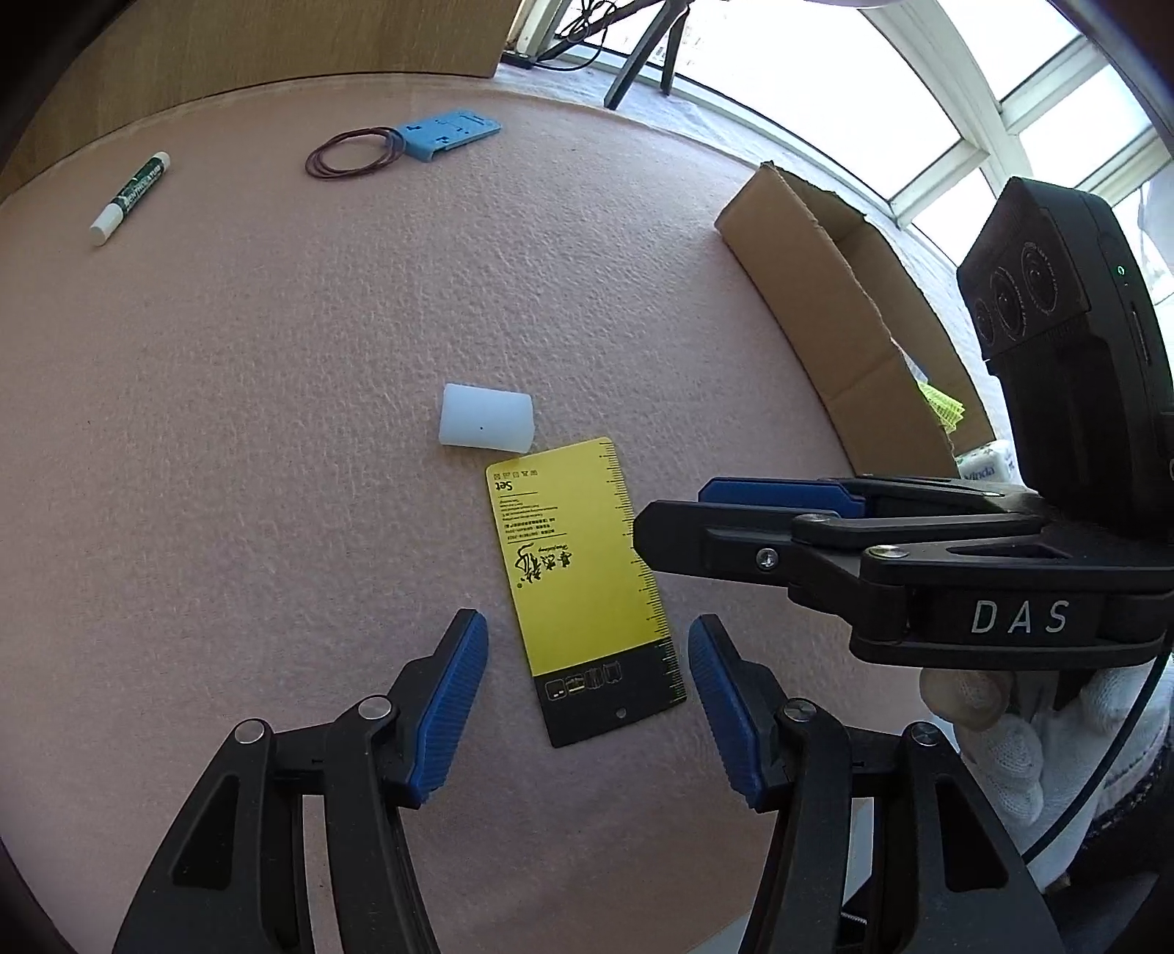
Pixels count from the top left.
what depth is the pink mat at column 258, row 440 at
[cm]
11.5 centimetres
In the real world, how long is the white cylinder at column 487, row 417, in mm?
31 millimetres
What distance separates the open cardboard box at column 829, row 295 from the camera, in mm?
209 millimetres
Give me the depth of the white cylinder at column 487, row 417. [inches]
5.5 inches
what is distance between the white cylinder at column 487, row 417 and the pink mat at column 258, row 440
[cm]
7.8 centimetres
